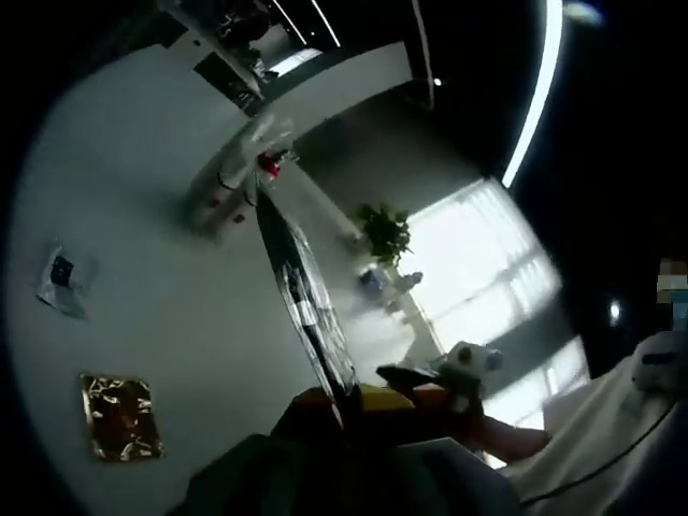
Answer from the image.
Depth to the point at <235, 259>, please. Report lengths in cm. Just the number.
30.5

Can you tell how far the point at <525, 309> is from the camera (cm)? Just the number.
199.3

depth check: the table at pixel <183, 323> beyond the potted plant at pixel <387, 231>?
No.

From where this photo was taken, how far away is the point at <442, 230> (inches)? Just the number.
93.0

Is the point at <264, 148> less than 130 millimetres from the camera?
No.

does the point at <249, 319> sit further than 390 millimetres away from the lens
No.

